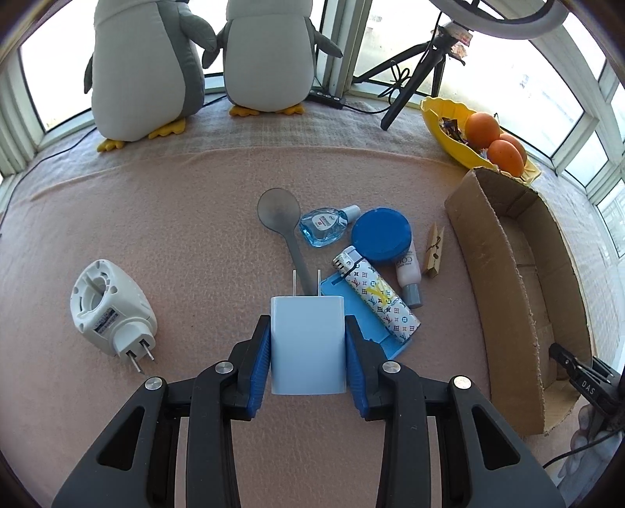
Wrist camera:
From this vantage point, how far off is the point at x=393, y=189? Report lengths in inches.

Close to 9.4 in.

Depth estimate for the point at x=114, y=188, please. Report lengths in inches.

It's about 7.8 in away.

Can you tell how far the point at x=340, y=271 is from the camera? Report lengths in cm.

Around 17.4 cm.

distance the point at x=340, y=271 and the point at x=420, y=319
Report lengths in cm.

~7.7 cm

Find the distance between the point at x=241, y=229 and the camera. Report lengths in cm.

19.2 cm.

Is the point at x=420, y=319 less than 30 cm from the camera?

Yes

